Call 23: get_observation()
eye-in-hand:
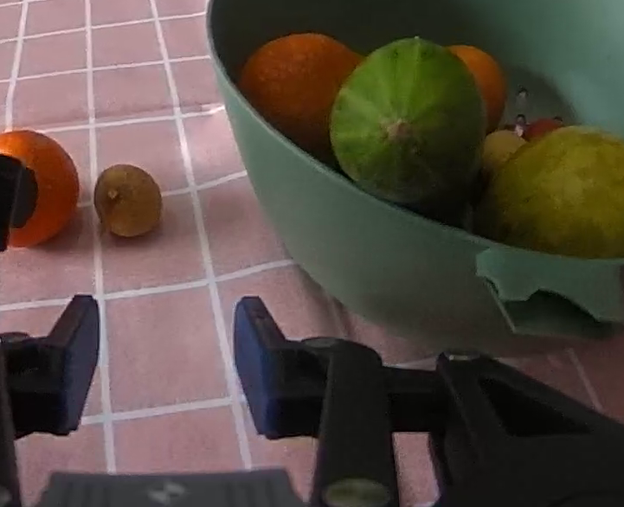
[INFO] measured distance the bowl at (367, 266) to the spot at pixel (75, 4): 28 centimeters
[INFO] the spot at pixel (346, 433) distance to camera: 8 centimeters
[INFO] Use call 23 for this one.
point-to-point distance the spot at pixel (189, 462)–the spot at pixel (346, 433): 11 centimeters
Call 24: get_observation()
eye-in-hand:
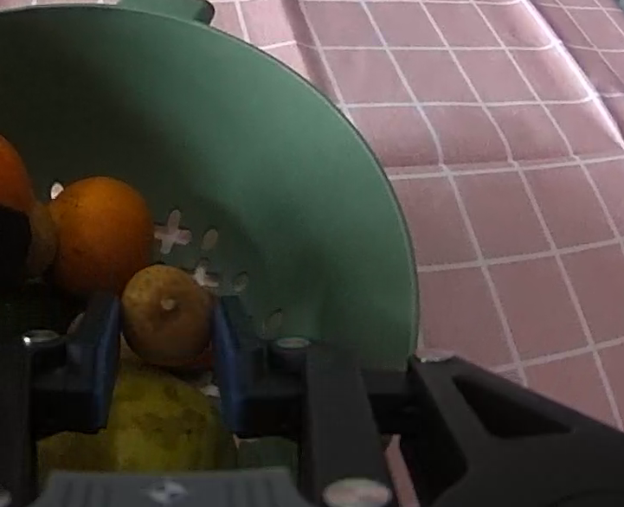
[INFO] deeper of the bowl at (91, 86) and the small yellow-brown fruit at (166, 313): the bowl
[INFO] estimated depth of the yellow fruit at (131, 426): 14 centimeters
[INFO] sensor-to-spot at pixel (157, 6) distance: 20 centimeters
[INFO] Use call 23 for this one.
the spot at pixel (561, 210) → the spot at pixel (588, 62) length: 12 centimeters
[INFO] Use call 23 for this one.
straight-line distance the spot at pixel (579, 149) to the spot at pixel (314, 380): 13 centimeters
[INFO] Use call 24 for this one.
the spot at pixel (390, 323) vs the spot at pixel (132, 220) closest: the spot at pixel (390, 323)
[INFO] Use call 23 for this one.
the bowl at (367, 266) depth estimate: 16 centimeters
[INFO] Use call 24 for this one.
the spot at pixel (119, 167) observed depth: 23 centimeters
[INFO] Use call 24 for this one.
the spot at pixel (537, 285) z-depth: 26 centimeters
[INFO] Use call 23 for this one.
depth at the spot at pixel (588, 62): 26 centimeters
